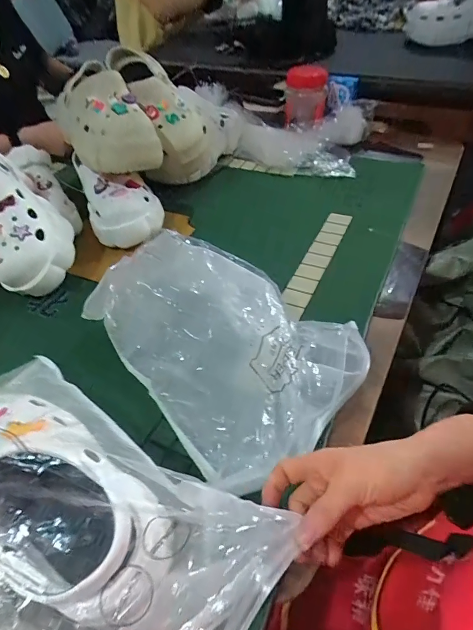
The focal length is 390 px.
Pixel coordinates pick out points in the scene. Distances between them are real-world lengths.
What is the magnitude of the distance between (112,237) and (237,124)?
0.423 metres

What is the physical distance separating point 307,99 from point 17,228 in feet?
2.268

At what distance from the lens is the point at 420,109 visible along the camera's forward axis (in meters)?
0.951

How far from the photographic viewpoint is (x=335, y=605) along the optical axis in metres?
0.423

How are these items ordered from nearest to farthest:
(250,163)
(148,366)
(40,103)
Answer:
1. (148,366)
2. (250,163)
3. (40,103)

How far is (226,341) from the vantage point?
1.453 feet

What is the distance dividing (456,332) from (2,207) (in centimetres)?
70.2

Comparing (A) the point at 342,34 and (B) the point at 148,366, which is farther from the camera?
(A) the point at 342,34

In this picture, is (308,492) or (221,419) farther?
(221,419)

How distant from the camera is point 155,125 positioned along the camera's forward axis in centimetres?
67.7

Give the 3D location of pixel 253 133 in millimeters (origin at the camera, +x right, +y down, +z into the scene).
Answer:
(39, -421, 907)

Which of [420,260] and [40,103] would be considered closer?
[420,260]

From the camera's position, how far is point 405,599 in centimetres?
35.0

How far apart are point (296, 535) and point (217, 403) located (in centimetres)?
16.0

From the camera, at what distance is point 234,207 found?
0.805 meters

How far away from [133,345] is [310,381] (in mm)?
218

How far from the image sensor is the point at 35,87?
3.821ft

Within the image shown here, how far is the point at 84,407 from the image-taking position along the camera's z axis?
0.383 metres

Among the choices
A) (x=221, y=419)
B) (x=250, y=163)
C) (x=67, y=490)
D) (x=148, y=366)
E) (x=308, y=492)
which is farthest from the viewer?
(x=250, y=163)

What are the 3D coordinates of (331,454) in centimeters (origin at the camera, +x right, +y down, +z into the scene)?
(7.5, 11.1, 30.8)

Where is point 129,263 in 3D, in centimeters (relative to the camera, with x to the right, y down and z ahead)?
(-14.5, -7.0, 52.9)

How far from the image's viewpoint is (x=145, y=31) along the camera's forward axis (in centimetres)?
148.4

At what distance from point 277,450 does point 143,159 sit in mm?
511
